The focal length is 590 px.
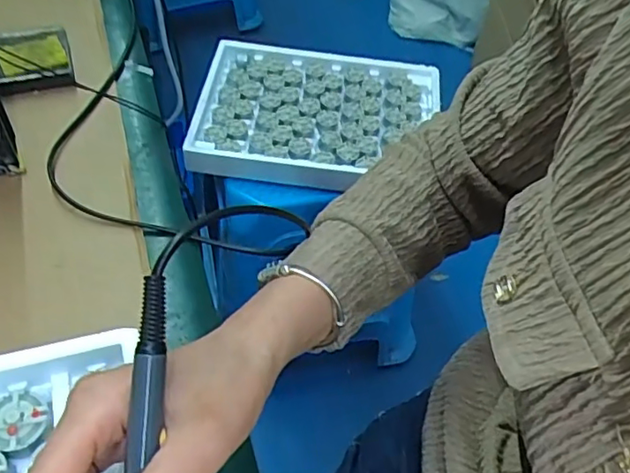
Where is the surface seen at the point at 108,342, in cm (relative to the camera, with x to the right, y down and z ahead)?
(-11.4, 5.9, 32.5)

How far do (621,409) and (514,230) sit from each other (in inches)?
3.73

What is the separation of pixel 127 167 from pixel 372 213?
222mm

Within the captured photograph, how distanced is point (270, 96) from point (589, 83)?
66.9cm

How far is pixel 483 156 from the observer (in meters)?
0.351

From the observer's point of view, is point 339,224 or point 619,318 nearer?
point 619,318

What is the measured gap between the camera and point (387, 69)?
922 mm

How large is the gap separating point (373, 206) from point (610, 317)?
17.3cm

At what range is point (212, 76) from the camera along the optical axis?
0.826m

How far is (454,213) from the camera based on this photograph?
15.49 inches

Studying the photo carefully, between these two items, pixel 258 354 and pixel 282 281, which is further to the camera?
pixel 282 281

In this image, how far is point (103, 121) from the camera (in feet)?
1.533

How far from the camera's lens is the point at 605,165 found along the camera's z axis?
0.230 metres

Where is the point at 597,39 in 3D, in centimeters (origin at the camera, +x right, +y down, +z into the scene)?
(11.4, -8.0, 23.8)

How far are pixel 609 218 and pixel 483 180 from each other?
0.134 m

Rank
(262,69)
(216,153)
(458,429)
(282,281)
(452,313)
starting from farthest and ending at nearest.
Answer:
1. (452,313)
2. (262,69)
3. (216,153)
4. (458,429)
5. (282,281)

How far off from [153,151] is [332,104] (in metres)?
0.431

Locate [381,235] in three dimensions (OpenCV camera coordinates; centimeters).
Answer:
(4.0, -0.1, 35.2)

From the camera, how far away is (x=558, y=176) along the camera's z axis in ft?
0.804

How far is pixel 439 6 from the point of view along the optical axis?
183.0cm

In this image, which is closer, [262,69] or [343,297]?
[343,297]

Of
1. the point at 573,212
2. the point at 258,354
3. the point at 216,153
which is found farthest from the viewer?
the point at 216,153

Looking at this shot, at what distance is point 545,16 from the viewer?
281 millimetres
